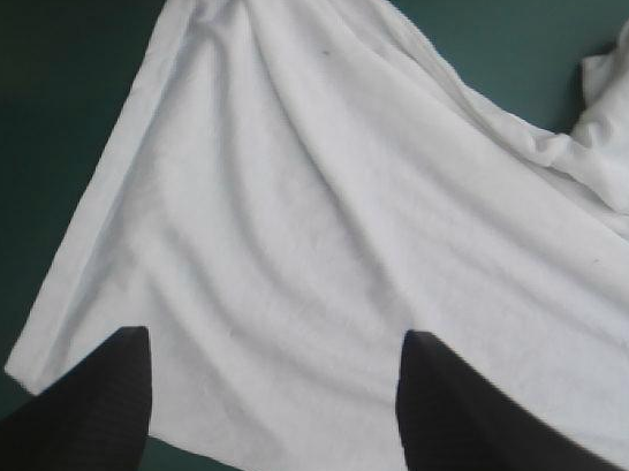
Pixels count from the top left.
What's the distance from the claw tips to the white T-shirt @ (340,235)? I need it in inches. 9.6in
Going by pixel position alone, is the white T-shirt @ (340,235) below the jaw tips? no
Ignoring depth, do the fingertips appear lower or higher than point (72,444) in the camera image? higher
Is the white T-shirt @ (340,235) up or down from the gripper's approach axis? down
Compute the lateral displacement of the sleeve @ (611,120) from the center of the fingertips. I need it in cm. 22.3cm right
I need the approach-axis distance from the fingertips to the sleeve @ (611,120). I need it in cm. 27.5cm
